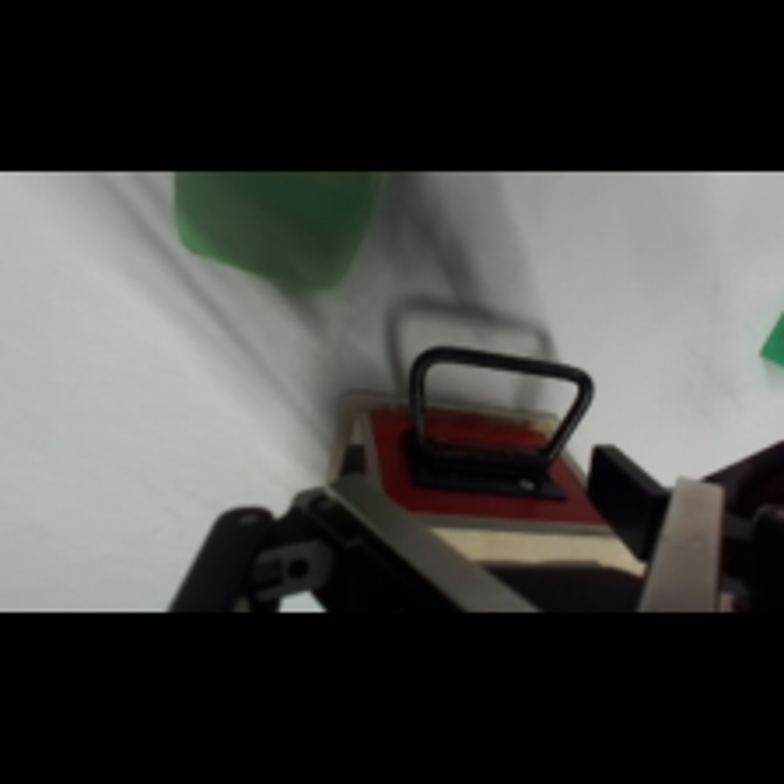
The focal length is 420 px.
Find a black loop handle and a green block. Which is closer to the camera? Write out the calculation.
Black loop handle: pixel (544, 460), depth ≈ 23.8 cm
Green block: pixel (295, 229), depth ≈ 18.0 cm
Comparison: 18.0 < 23.8
Closer to the camera: green block
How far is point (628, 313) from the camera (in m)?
0.263
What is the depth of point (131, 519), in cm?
29.2
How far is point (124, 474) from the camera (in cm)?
27.4
